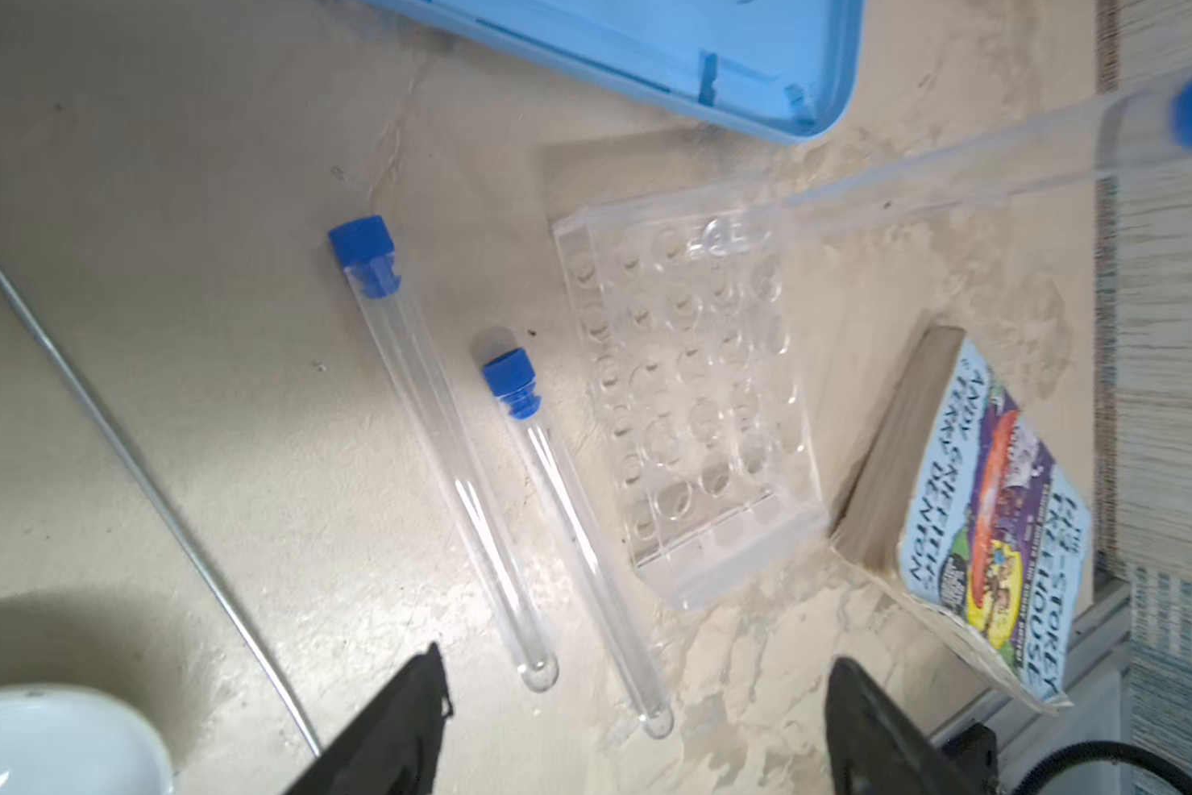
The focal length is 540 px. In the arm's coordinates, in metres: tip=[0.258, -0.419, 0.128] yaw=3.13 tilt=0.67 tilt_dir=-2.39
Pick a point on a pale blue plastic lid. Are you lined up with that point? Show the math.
Pale blue plastic lid: pixel (705, 12)
Where the gripper would land, going straight down: (474, 532)
Offset right in the picture ≈ 0.086 m
Offset up in the picture ≈ 0.181 m
Picture right, in the arm's axes = (cos(yaw), sin(yaw)) = (cos(3.13), sin(3.13)) = (-1.000, 0.012)
Picture up, in the arm's axes = (-sin(yaw), cos(yaw)) = (-0.012, -1.000)
Move = offset right × picture right + offset up × picture up = 0.086 × (-1.000, 0.012) + 0.181 × (-0.012, -1.000) = (-0.088, -0.180) m
Goal = tip + move = (0.258, -0.419) + (-0.088, -0.180) = (0.170, -0.599) m
Length of the move = √((-0.088)² + (-0.180)²) = 0.200 m
Lined up (within 0.02 m)? 0.200 ≥ 0.02, so no
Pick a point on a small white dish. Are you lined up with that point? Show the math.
Small white dish: pixel (29, 772)
Where the gripper would land, going straight down: (474, 532)
Offset right in the picture ≈ -0.107 m
Offset up in the picture ≈ -0.037 m
Picture right, in the arm's axes = (cos(yaw), sin(yaw)) = (cos(3.13), sin(3.13)) = (-1.000, 0.012)
Picture up, in the arm's axes = (-sin(yaw), cos(yaw)) = (-0.012, -1.000)
Move = offset right × picture right + offset up × picture up = -0.107 × (-1.000, 0.012) + (-0.037) × (-0.012, -1.000) = (0.107, 0.036) m
Goal = tip + move = (0.258, -0.419) + (0.107, 0.036) = (0.365, -0.383) m
Length of the move = √(0.107² + 0.036²) = 0.113 m
Lined up (within 0.02 m)? 0.113 ≥ 0.02, so no
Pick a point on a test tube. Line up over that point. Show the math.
Test tube: pixel (362, 241)
Where the gripper would land, going straight down: (474, 532)
Offset right in the picture ≈ -0.034 m
Offset up in the picture ≈ 0.088 m
Picture right, in the arm's axes = (cos(yaw), sin(yaw)) = (cos(3.13), sin(3.13)) = (-1.000, 0.012)
Picture up, in the arm's axes = (-sin(yaw), cos(yaw)) = (-0.012, -1.000)
Move = offset right × picture right + offset up × picture up = -0.034 × (-1.000, 0.012) + 0.088 × (-0.012, -1.000) = (0.033, -0.088) m
Goal = tip + move = (0.258, -0.419) + (0.033, -0.088) = (0.291, -0.507) m
Length of the move = √(0.033² + (-0.088)²) = 0.094 m
Lined up before moving (within 0.02 m)? 0.094 ≥ 0.02, so no
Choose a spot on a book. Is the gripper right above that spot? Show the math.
Book: pixel (964, 523)
Where the gripper would land, going straight down: (474, 532)
Offset right in the picture ≈ 0.244 m
Offset up in the picture ≈ -0.024 m
Picture right, in the arm's axes = (cos(yaw), sin(yaw)) = (cos(3.13), sin(3.13)) = (-1.000, 0.012)
Picture up, in the arm's axes = (-sin(yaw), cos(yaw)) = (-0.012, -1.000)
Move = offset right × picture right + offset up × picture up = 0.244 × (-1.000, 0.012) + (-0.024) × (-0.012, -1.000) = (-0.244, 0.027) m
Goal = tip + move = (0.258, -0.419) + (-0.244, 0.027) = (0.014, -0.392) m
Length of the move = √((-0.244)² + 0.027²) = 0.245 m
Lined up (within 0.02 m)? 0.245 ≥ 0.02, so no
